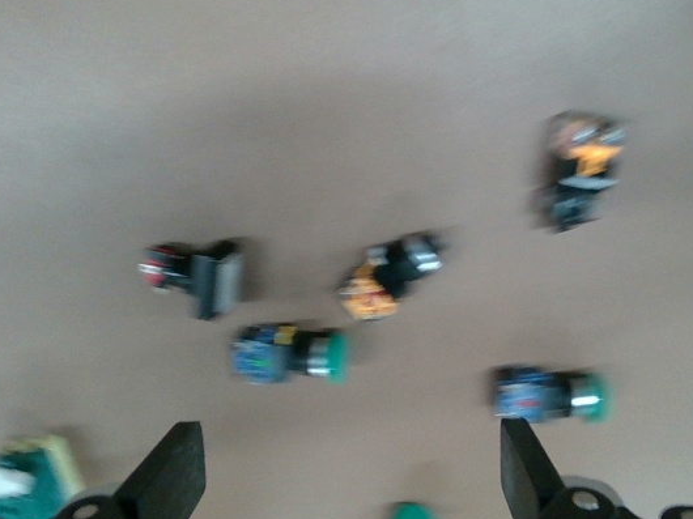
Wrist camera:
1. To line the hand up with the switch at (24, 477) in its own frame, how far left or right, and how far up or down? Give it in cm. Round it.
27cm to the left; 15cm down.
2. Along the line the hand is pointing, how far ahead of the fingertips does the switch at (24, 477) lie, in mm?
209mm.
